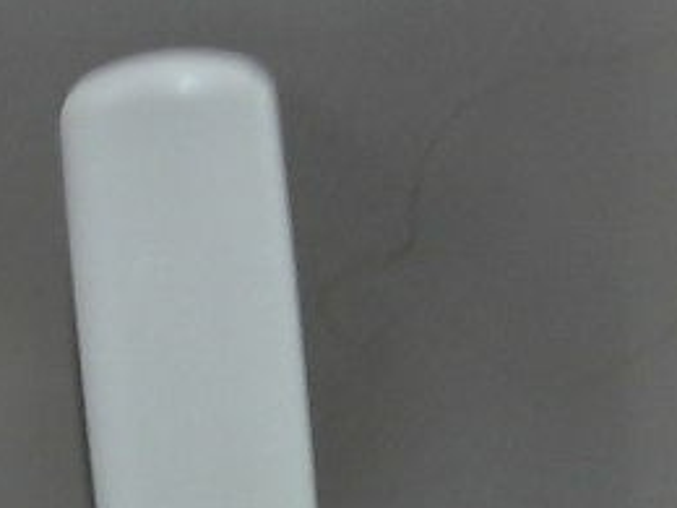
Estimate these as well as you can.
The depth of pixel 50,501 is 10.4 inches.
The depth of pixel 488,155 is 10.5 inches.
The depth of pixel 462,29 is 10.4 inches.
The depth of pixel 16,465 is 10.3 inches.
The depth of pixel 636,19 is 10.6 inches.
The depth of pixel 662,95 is 10.6 inches.
